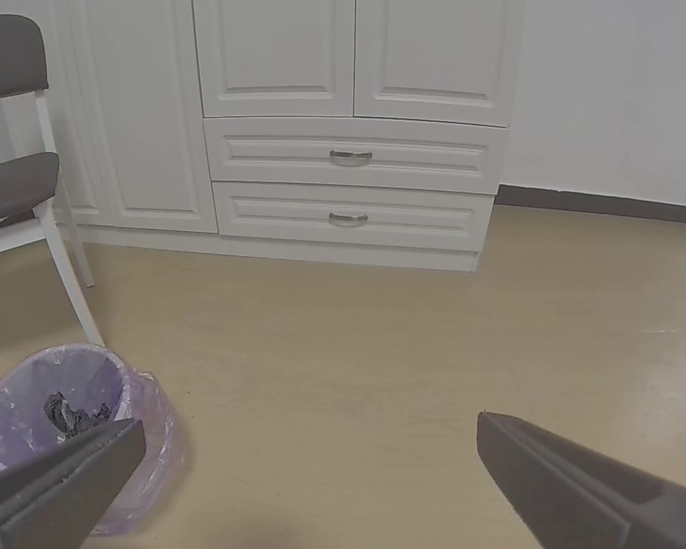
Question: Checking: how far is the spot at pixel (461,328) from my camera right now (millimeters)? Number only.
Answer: 905

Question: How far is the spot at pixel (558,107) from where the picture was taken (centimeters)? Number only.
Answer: 127

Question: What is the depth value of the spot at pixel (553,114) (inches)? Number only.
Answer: 51

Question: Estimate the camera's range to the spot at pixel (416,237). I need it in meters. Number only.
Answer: 1.03

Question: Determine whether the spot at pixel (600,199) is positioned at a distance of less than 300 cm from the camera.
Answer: Yes

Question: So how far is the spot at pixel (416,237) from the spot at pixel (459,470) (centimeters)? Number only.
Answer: 63

